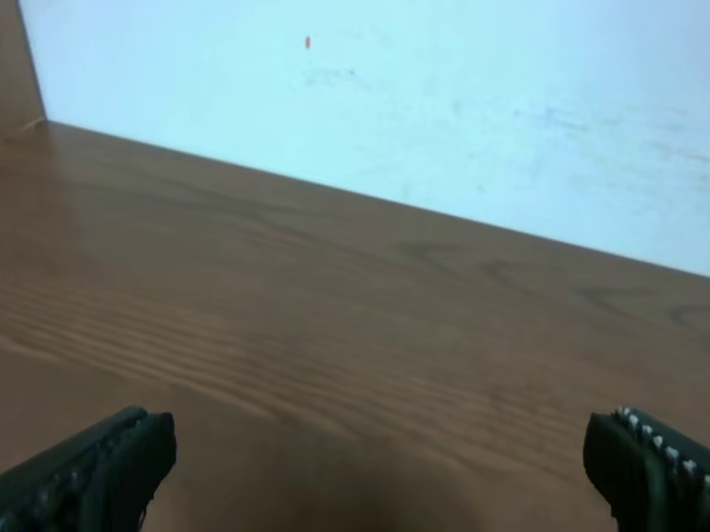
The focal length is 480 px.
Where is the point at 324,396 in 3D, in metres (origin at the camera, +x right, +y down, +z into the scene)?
(-0.022, 0.096, 0.355)

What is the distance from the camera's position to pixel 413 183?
59.6 centimetres

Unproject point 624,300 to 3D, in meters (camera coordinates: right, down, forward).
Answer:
(0.295, 0.038, 0.506)

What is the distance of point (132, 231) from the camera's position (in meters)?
0.489

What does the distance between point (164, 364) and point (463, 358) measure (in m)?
0.237

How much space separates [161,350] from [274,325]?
0.088m

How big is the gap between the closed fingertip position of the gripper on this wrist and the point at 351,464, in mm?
240

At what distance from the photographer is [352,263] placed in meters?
0.494

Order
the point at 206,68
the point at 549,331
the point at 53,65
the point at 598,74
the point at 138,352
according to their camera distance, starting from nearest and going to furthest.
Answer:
the point at 138,352 < the point at 549,331 < the point at 598,74 < the point at 206,68 < the point at 53,65

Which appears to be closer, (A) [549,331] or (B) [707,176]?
(A) [549,331]

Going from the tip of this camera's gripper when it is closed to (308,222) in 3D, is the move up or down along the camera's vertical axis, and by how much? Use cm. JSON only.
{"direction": "up", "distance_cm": 8.3}

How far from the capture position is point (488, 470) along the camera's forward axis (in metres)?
0.322

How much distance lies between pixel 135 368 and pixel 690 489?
0.355 m

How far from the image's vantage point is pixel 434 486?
30.8cm

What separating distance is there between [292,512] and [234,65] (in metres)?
0.483

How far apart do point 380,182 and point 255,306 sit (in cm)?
25.9

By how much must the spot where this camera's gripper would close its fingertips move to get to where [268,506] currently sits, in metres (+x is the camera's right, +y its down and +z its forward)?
(-0.056, 0.109, 0.191)

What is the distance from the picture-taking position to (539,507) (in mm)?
305

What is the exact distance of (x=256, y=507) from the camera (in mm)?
285

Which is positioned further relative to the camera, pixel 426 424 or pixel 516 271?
pixel 516 271

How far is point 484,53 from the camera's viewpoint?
0.498 m

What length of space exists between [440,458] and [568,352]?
0.589 feet

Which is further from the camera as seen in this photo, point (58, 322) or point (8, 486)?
point (58, 322)

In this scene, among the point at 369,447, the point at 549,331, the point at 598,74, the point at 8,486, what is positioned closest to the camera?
the point at 8,486

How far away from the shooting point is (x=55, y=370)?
34.5 centimetres

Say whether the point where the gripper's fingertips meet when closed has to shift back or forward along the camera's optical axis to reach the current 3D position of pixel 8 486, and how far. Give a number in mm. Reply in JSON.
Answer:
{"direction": "back", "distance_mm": 29}

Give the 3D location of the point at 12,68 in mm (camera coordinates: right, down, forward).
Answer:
(-415, -240, 603)
